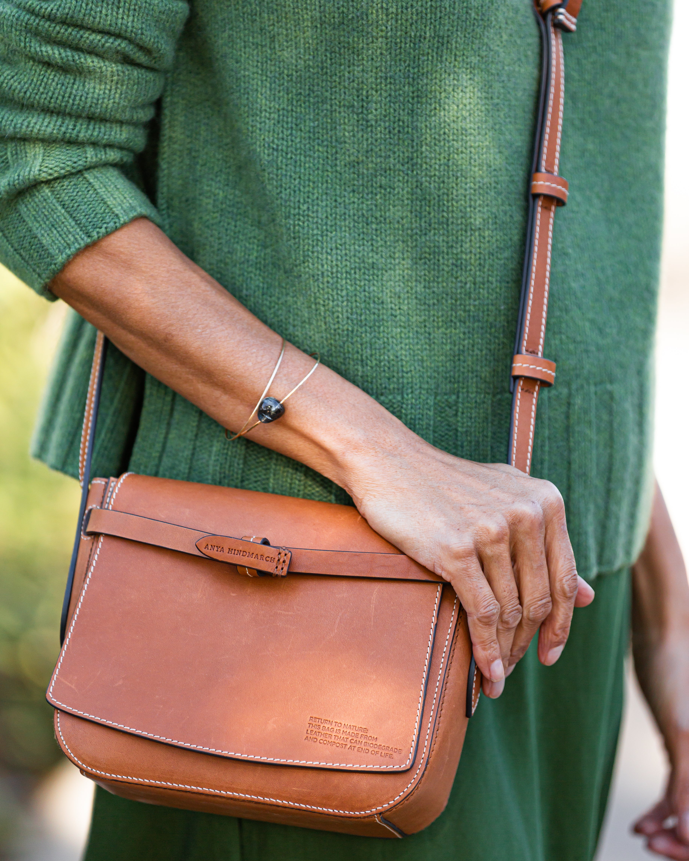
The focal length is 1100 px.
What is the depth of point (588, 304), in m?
0.636
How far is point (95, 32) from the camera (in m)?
0.537
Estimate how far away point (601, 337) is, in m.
0.643
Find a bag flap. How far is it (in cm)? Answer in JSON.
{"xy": [247, 637], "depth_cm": 55.1}
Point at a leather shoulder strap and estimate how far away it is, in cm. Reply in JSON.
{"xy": [85, 463], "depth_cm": 62.4}
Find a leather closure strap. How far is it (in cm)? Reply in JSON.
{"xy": [254, 549], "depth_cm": 55.4}
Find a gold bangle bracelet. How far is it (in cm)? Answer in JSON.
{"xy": [261, 398], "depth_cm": 56.9}
